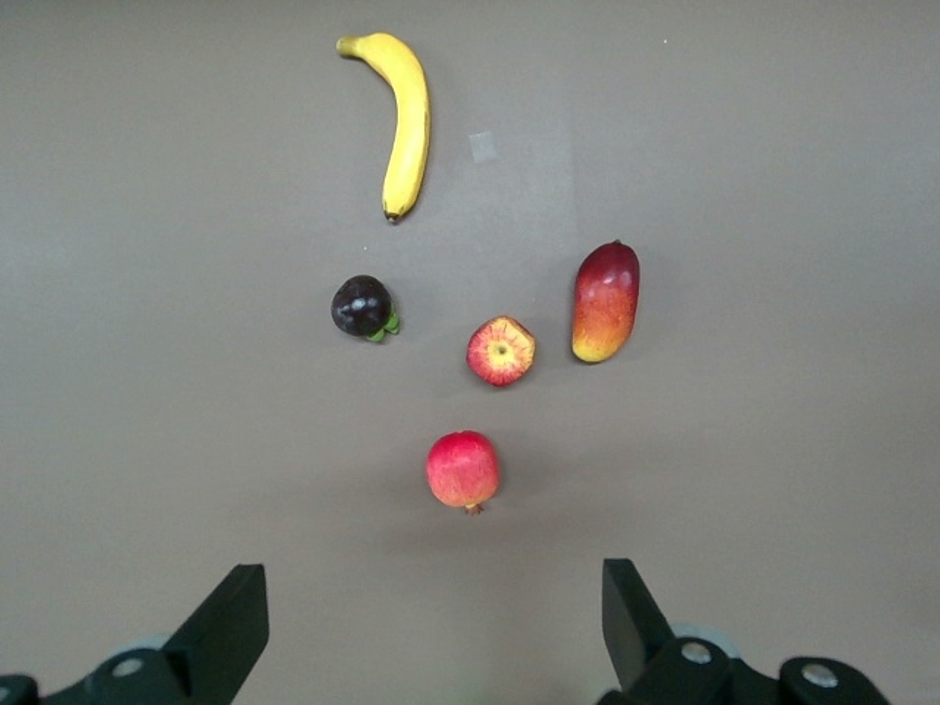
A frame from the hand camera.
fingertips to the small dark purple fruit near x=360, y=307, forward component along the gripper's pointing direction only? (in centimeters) Something like 40.7cm.
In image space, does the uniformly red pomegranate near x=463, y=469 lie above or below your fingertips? In the shot, the uniformly red pomegranate near x=463, y=469 is above the fingertips.
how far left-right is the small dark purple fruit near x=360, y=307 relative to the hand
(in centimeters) Maybe 10.3cm to the left.
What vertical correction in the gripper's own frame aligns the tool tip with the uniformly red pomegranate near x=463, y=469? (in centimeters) You'd move 8.2cm down.
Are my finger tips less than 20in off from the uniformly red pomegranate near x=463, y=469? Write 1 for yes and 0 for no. 1
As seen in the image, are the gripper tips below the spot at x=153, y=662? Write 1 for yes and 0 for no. 0.
